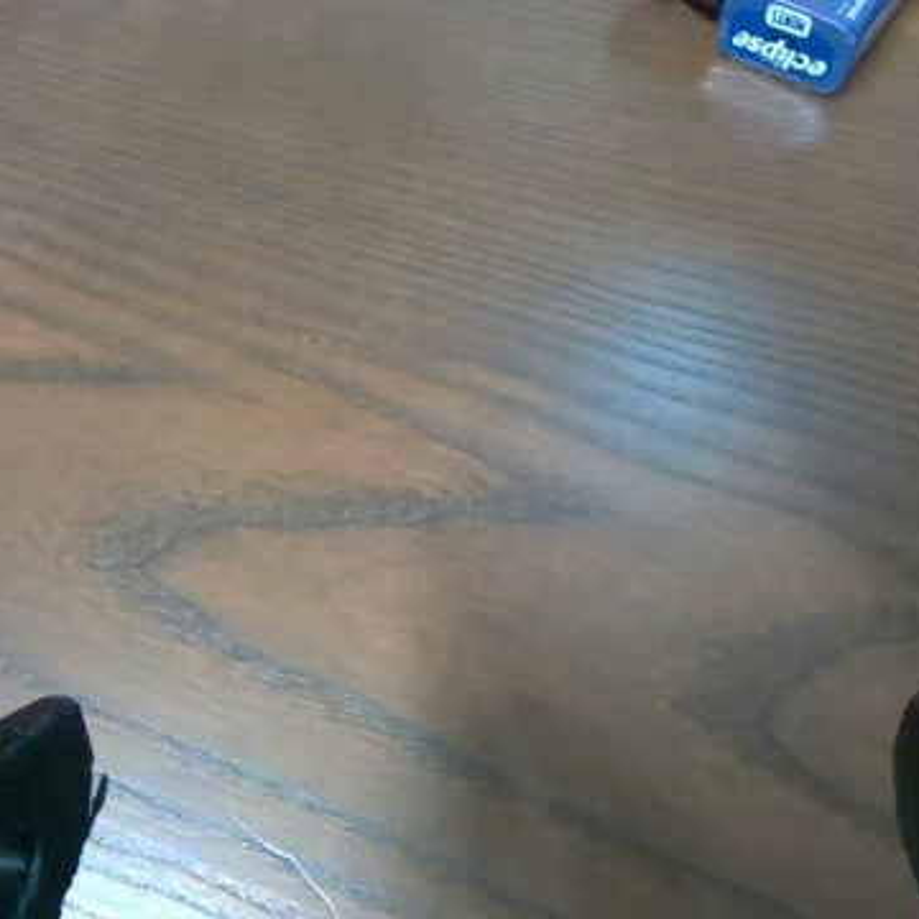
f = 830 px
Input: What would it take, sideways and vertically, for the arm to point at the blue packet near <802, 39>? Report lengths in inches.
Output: 3.5 to the right, then 3.2 up
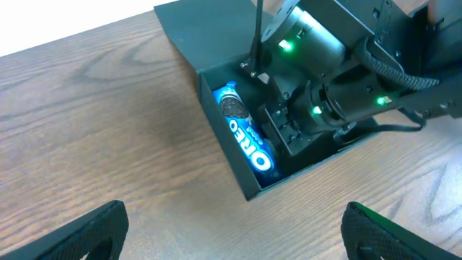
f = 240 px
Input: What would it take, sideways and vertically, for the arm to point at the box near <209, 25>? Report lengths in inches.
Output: 1.8 to the left, then 2.2 up
